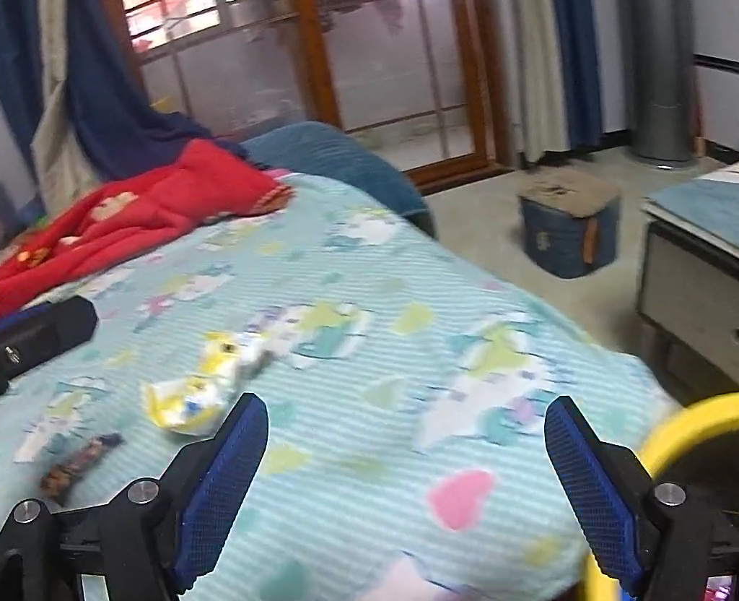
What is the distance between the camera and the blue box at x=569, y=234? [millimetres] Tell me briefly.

The blue box at x=569, y=234 lies at roughly 1184 millimetres from the camera.

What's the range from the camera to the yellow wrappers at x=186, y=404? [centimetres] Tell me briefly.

The z-distance from the camera to the yellow wrappers at x=186, y=404 is 27 centimetres.

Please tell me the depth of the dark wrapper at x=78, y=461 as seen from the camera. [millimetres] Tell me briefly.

The dark wrapper at x=78, y=461 is at a depth of 262 millimetres.

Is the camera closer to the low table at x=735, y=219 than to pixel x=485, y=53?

yes

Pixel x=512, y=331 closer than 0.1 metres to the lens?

no

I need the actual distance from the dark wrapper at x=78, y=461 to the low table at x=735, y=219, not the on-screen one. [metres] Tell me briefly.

distance from the dark wrapper at x=78, y=461 to the low table at x=735, y=219 is roughly 0.97 metres

